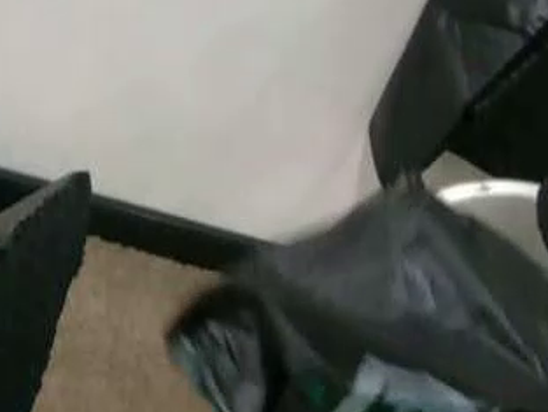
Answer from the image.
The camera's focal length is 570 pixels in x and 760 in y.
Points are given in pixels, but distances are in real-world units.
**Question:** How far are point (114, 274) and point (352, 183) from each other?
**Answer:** 292 mm

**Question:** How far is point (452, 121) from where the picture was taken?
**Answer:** 497 mm

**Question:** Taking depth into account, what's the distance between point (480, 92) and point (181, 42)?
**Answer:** 286 mm

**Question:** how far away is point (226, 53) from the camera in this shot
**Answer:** 569 mm

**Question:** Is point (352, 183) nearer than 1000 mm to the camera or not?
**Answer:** yep

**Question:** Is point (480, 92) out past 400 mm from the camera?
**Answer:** yep

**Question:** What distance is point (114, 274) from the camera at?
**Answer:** 669 mm

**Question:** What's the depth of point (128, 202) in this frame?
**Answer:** 671 mm

